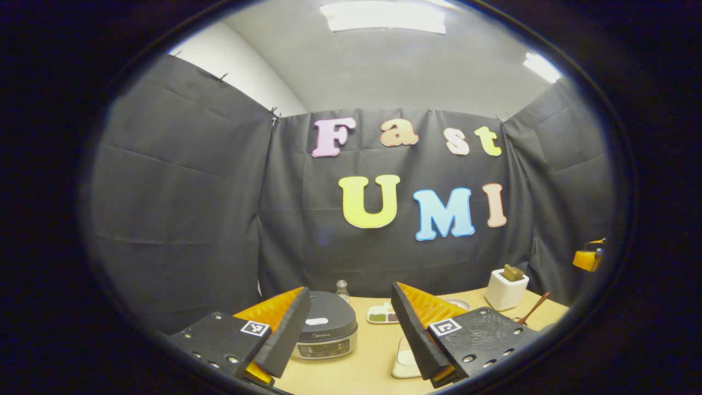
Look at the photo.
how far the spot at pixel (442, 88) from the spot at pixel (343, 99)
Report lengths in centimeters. 165 centimetres
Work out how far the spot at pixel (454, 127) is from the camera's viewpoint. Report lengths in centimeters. Looks like 103 centimetres.
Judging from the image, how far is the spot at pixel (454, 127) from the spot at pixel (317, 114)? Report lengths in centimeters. 108 centimetres
